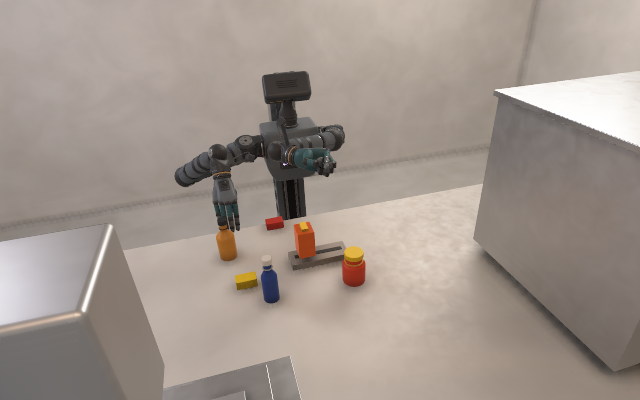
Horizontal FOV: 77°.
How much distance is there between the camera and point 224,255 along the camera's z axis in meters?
1.24

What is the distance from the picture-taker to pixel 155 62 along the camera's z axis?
284.7 cm

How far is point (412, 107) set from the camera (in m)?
3.57

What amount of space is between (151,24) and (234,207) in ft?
6.88

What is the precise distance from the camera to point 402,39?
325.1 cm

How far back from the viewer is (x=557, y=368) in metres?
0.88

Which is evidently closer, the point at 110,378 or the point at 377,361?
the point at 110,378

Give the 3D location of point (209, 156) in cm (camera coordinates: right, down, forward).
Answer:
(-36.0, -14.2, 130.4)

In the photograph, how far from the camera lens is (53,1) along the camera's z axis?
2.53m

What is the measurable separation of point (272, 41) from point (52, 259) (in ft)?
10.33

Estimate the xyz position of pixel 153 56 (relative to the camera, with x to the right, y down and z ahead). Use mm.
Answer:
(-1176, -1013, 2826)

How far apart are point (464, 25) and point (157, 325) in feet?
10.93

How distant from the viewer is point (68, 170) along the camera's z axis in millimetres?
3038

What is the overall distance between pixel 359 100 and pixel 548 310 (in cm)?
264.4

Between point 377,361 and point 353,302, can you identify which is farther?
point 353,302

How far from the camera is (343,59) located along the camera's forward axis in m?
3.20

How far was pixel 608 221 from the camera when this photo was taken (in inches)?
30.94

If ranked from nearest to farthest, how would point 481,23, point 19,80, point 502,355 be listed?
point 502,355, point 19,80, point 481,23

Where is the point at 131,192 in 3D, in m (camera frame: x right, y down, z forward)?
(-1.531, -0.061, 3.251)

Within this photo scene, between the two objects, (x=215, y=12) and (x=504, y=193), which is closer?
(x=504, y=193)

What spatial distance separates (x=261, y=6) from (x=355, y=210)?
2.05 meters

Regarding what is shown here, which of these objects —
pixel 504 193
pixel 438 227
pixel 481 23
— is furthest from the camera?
pixel 481 23

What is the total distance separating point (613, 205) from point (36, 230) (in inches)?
140.05
